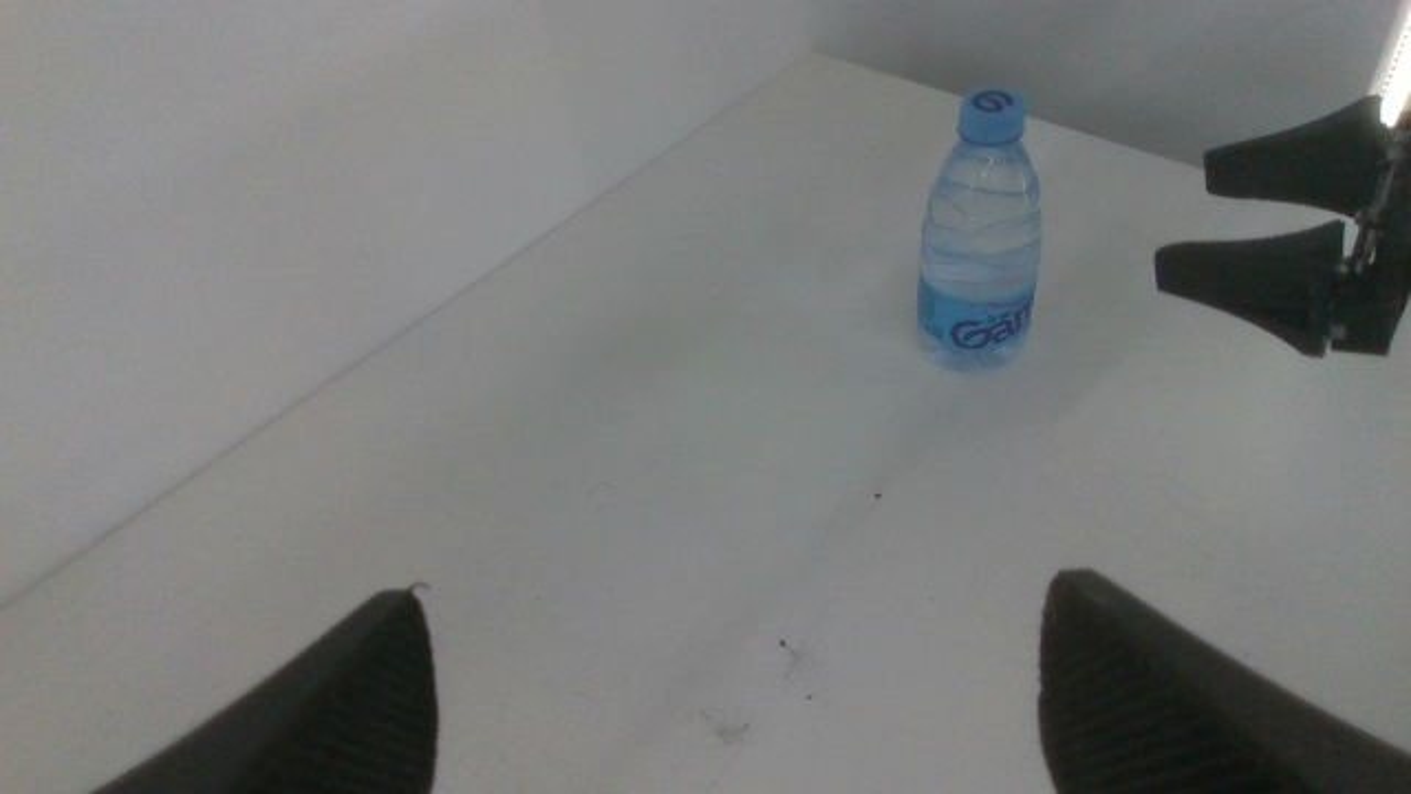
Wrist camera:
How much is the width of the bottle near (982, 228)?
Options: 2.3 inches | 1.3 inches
2.3 inches
